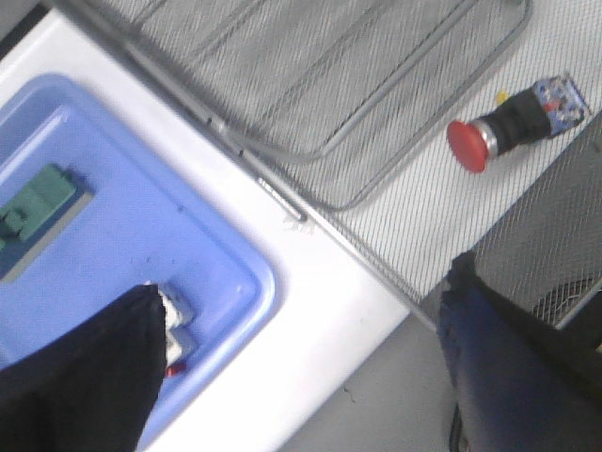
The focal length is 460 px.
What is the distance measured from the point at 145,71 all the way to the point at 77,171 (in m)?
0.226

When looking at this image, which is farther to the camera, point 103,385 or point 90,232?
point 90,232

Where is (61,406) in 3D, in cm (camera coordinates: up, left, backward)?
(-3.0, 3.6, -7.0)

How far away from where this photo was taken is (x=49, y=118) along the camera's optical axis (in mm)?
467

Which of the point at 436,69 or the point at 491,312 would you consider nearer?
the point at 491,312

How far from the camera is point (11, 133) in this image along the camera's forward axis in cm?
45.4

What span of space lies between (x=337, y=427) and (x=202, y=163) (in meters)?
0.874

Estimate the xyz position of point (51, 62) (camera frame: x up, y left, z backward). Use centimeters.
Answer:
(14.7, 25.9, -48.1)

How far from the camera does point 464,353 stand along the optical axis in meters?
0.101

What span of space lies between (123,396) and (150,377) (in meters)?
0.011

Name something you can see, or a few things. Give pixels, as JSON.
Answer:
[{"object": "rack", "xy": [310, 156]}]

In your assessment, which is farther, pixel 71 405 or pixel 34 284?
pixel 34 284

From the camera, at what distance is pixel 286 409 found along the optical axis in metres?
0.392

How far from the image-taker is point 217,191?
17.07 inches

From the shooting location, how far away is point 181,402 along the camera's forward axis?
381 millimetres

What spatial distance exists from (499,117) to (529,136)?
0.023 meters

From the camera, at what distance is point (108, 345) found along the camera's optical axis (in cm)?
8.3

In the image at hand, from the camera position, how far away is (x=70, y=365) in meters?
0.072
